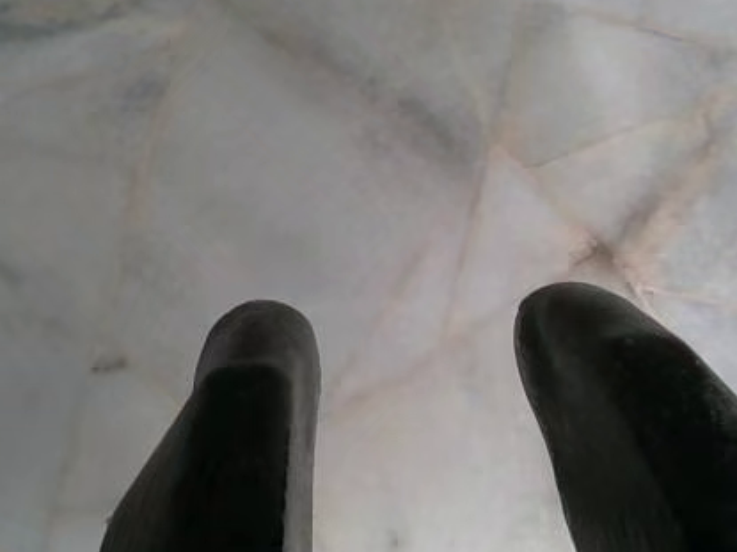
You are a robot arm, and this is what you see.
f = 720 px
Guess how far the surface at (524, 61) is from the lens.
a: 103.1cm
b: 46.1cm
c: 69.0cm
c
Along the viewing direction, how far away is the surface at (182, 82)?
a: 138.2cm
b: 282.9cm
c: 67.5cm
c
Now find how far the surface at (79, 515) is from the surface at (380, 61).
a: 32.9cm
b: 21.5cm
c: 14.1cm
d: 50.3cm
d
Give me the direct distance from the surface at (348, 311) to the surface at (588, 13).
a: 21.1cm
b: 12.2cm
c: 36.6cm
c
